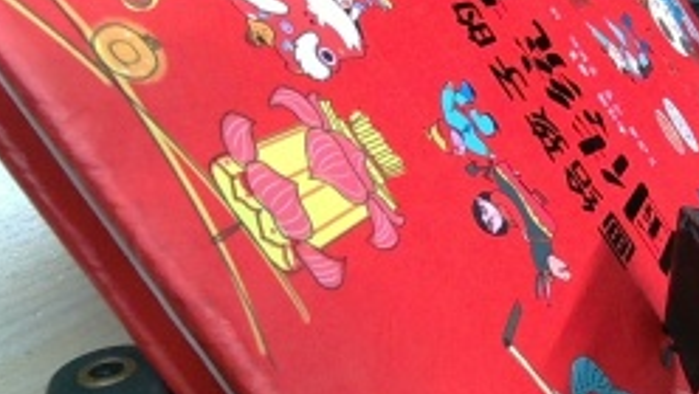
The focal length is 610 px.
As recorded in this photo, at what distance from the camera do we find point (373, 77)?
8.5 centimetres

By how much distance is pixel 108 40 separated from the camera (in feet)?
0.214

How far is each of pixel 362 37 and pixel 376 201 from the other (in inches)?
1.01

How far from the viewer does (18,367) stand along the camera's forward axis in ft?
0.436

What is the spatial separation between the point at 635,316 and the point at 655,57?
0.110 m

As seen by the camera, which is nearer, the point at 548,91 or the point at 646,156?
the point at 548,91

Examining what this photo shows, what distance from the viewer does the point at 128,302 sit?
64mm

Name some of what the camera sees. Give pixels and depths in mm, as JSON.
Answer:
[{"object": "tilted red book", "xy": [342, 167], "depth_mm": 75}]

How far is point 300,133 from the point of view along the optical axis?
7.3cm

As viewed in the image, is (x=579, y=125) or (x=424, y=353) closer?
(x=424, y=353)

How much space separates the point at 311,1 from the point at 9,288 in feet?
0.313

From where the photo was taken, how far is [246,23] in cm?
7.6

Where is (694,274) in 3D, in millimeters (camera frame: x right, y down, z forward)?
(54, 12, 88)

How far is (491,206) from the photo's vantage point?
0.087 meters

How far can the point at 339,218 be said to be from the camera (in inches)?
2.80

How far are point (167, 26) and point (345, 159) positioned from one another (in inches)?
0.94

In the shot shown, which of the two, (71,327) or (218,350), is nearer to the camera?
(218,350)

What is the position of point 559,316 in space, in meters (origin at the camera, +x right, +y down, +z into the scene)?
(0.031, 0.017, 0.085)
